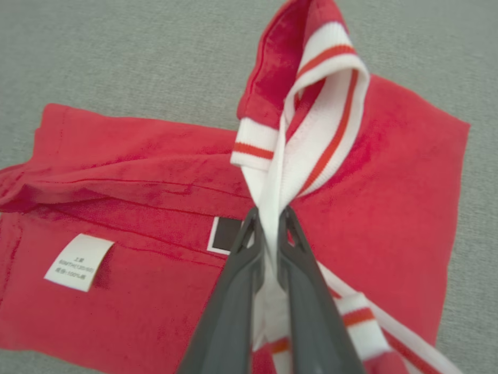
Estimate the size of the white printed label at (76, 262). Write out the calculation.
Physical span ≈ 3.1 cm
Endpoints: (65, 285), (91, 236)
Span in the image = √((91 − 65)² + (285 − 236)²) = 55 px
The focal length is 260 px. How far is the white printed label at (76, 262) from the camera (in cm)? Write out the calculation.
Distance = focal length × physical span ÷ span in the image = 260 × 3.1 ÷ 55 = 14.7 cm
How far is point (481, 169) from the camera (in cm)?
19.8
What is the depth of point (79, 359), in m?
0.15
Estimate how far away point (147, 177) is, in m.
0.16
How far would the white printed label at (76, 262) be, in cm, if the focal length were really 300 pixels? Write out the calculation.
Distance = focal length × physical span ÷ span in the image = 300 × 3.1 ÷ 55 = 16.9 cm
